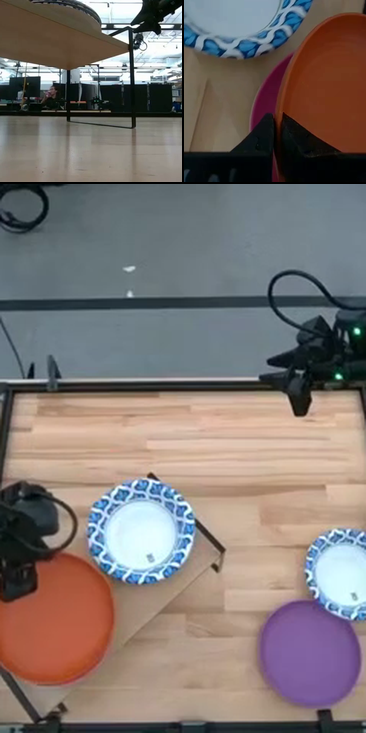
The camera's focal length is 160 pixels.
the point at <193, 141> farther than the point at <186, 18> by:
6.2 inches.
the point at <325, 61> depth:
6.0 inches.
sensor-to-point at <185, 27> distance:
5.8 inches.
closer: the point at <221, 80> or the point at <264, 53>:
The point at <264, 53>.
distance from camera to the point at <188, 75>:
12.8 inches.
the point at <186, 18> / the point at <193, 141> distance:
9.9 inches.
